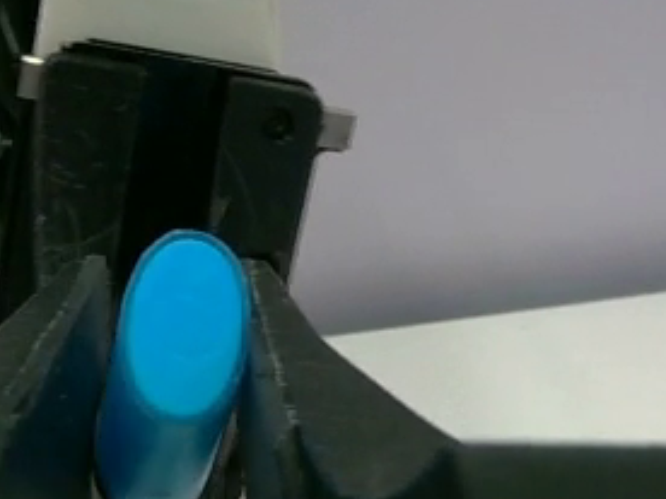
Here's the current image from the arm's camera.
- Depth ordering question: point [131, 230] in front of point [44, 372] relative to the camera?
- no
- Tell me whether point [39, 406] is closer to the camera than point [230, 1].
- yes
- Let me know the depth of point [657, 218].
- 87.8 centimeters
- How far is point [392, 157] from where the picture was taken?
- 78.8 centimeters
